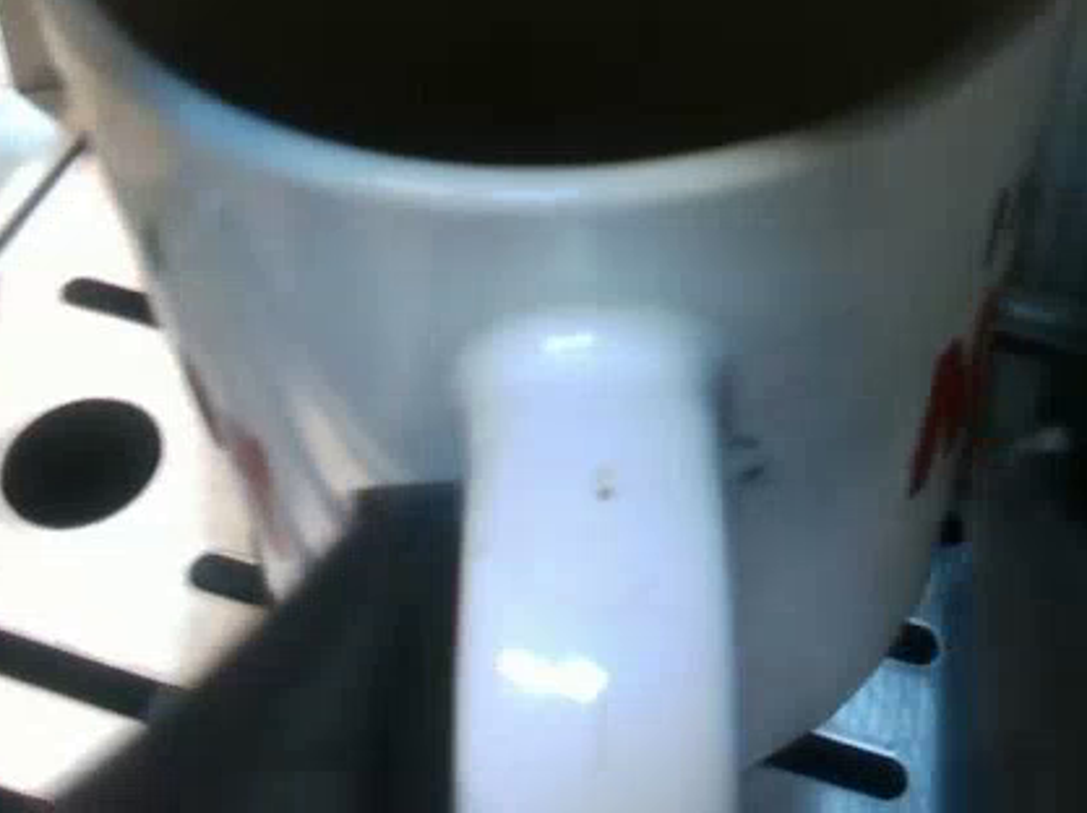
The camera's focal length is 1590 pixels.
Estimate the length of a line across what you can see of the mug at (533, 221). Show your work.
Actual size: about 6.7 cm
Opposite edges: (145, 263), (1019, 170)
Size in pixels = sqrt((1019 - 145)^2 + (263 - 170)^2) = 879 px
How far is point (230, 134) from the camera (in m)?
0.101
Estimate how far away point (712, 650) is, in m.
0.094
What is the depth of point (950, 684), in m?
0.179
